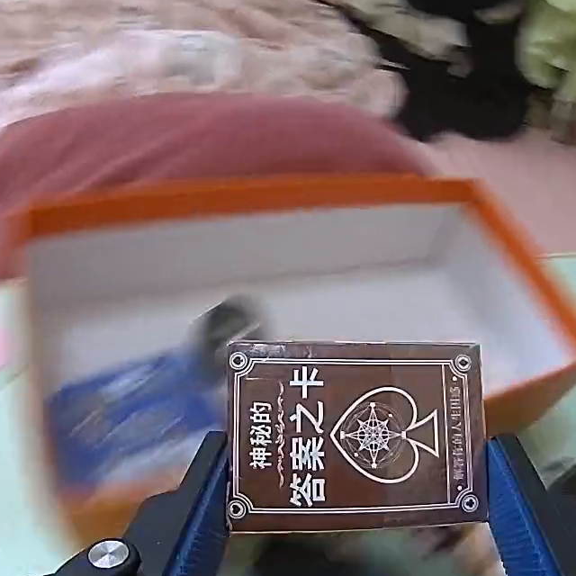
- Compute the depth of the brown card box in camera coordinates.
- Looks like 4.2 in.
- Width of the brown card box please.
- About 2.0 in, judging by the image.
